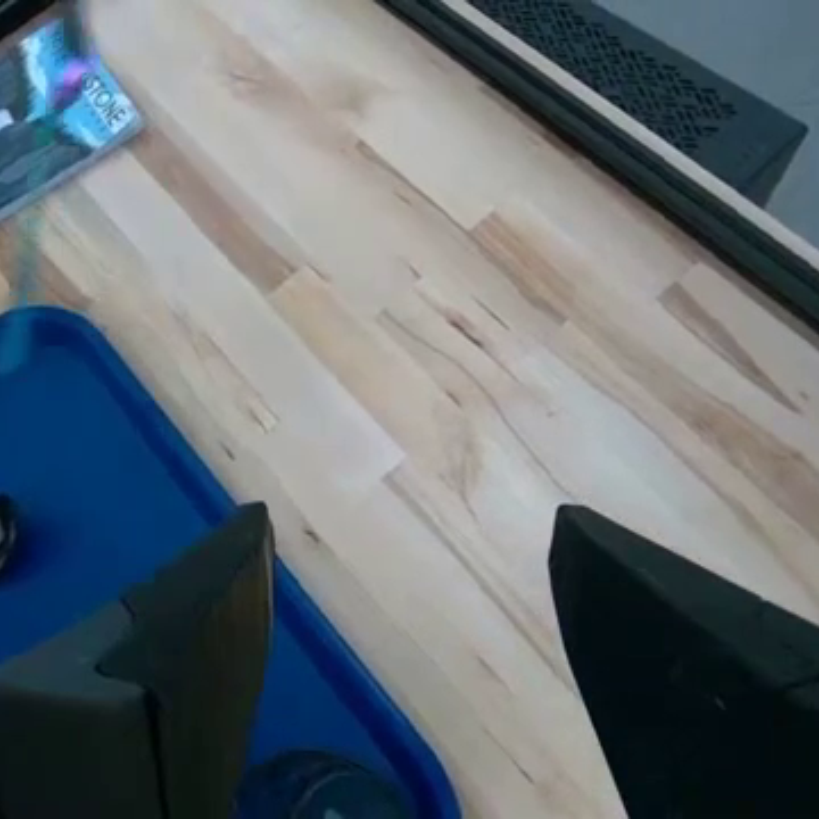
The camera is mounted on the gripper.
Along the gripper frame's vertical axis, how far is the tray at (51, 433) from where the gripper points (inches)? down 5.0 in
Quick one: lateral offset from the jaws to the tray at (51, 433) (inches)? left 8.2 in
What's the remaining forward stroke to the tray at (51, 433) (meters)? roughly 0.359 m
